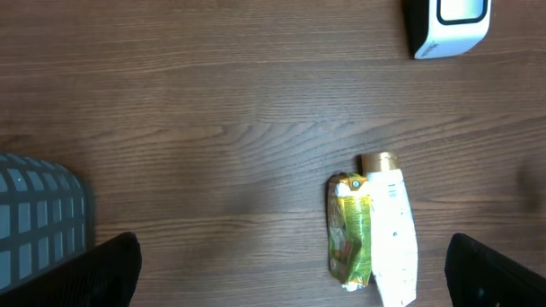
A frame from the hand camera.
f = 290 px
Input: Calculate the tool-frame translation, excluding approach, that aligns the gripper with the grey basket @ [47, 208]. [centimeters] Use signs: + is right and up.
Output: -23.5, -10.6
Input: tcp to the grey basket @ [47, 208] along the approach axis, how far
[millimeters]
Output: 154
